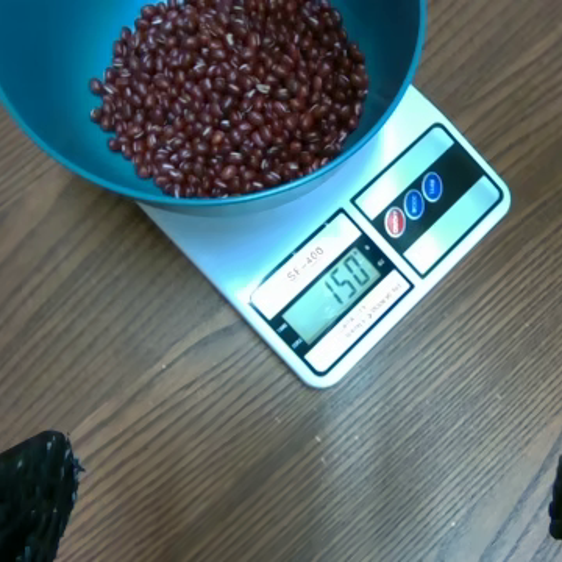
| end effector to the white scale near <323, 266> axial | 165mm |
| claw alignment to the blue bowl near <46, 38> | 118mm left; 72mm up |
| L/R offset from the jaws to the display near <330, 297> | 3mm right |
